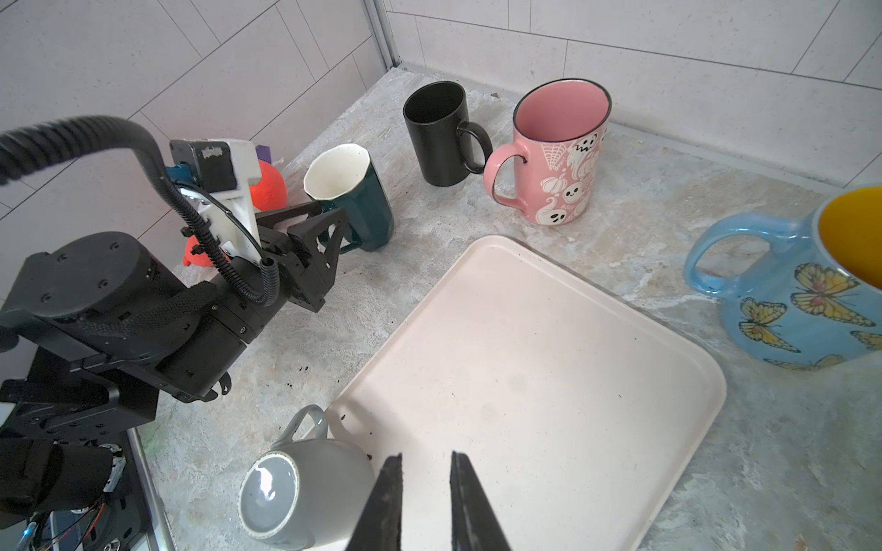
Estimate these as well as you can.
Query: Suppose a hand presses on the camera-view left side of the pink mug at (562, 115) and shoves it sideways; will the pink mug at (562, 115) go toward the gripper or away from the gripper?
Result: Away from the gripper.
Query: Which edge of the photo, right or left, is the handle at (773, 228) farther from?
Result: Left.
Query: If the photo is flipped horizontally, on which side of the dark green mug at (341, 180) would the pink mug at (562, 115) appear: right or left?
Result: Left.
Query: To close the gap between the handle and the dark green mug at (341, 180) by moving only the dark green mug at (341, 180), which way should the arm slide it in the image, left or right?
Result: Right.
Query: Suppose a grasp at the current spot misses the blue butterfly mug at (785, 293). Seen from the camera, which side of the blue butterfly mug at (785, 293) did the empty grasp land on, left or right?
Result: Left.
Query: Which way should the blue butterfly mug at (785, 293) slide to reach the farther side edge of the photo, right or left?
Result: Left.
